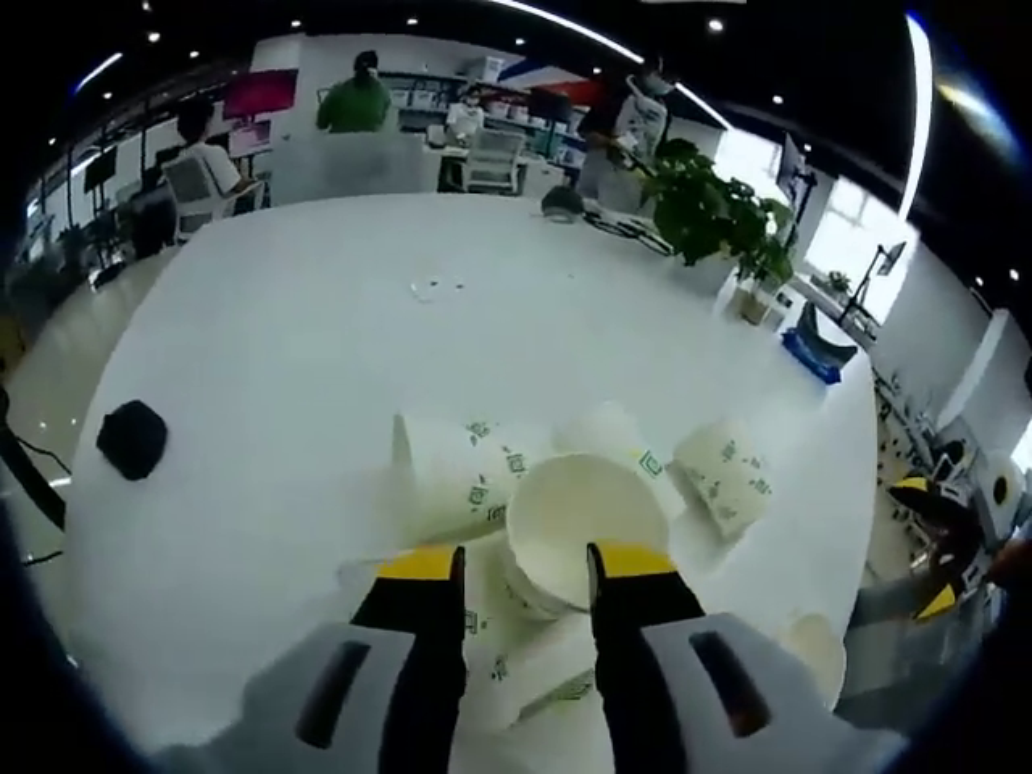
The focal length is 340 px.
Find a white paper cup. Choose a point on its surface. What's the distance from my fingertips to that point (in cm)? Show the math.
Where the fingertips would meet: at (517, 518), depth ≈ 12.4 cm
White paper cup: at (457, 471), depth ≈ 15.3 cm
Ahead = object depth - fingertip depth = 15.3 - 12.4 = 2.9 cm
Right of the fingertips ≈ -2.8 cm
Down from the fingertips ≈ -1.1 cm
Straight-line distance = √(ahead² + right² + down²) = √(2.9² + (-2.8)² + (-1.1)²) = 4.2 cm
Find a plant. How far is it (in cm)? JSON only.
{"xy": [707, 216], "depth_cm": 53.3}
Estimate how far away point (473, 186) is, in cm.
241.5
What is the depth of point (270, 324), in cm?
28.8
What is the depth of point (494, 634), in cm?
14.7
